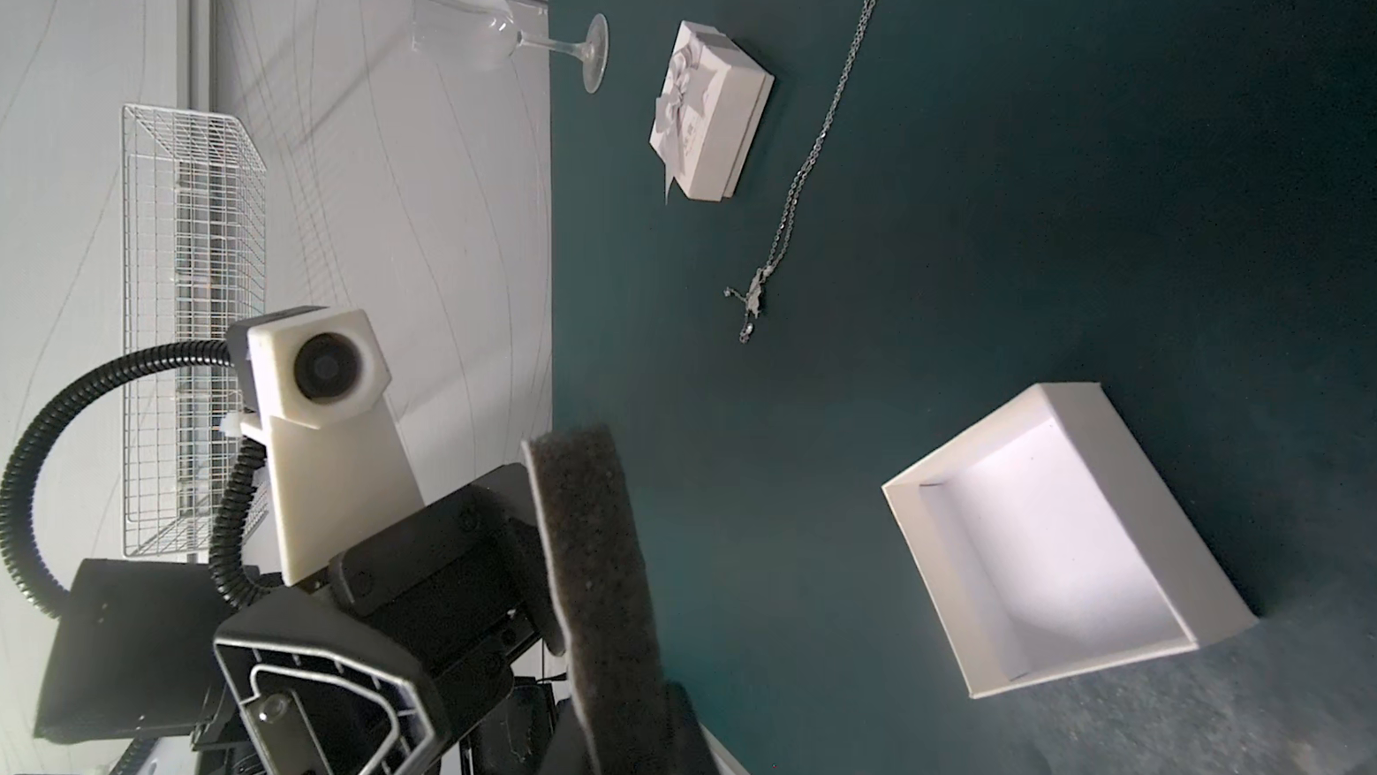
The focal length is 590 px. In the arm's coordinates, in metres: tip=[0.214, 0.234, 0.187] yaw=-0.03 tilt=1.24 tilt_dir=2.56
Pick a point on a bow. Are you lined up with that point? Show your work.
Bow: at (677, 92)
Spot straight below the gripper: (1172, 614)
Offset right in the image ~ -0.230 m
Offset up in the image ~ 0.234 m
Image right, in the arm's axes = (cos(yaw), sin(yaw)) = (cos(-0.03), sin(-0.03)) = (1.000, -0.030)
Image up, in the arm's axes = (-sin(yaw), cos(yaw)) = (0.030, 1.000)
Move = offset right * image right + offset up * image up = -0.230 * (1.000, -0.030) + 0.234 * (0.030, 1.000) = (-0.223, 0.241) m
Target = tip + move = (0.214, 0.234) + (-0.223, 0.241) = (-0.009, 0.475) m
Length of the move = sqrt((-0.223)**2 + 0.241**2) = 0.328 m
Lined up (within 0.02 m)? 0.328 >= 0.02, so no
